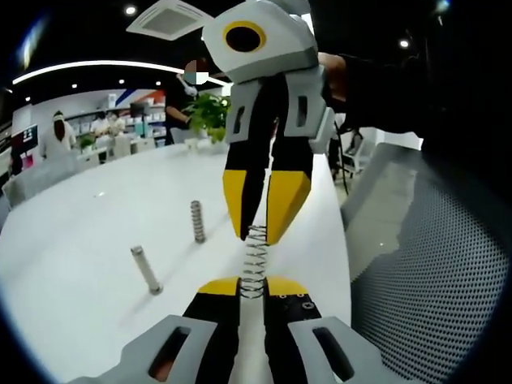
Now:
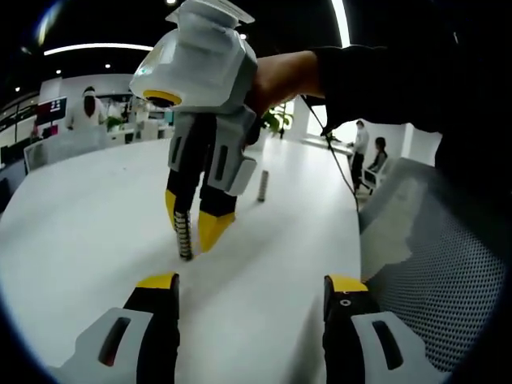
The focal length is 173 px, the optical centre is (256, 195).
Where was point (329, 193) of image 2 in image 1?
hidden
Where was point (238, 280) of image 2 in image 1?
hidden
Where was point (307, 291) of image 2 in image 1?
hidden
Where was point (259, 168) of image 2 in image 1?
hidden
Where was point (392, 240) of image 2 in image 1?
[380, 230]
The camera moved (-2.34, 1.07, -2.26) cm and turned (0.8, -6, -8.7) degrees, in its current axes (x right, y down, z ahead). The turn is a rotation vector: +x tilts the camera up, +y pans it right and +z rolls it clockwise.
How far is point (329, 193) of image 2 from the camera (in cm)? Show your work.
Match in image 1: hidden, so can't triangulate
Depth: about 43.6 cm
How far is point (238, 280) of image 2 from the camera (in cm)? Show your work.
Match in image 1: hidden, so can't triangulate
Depth: about 15.4 cm
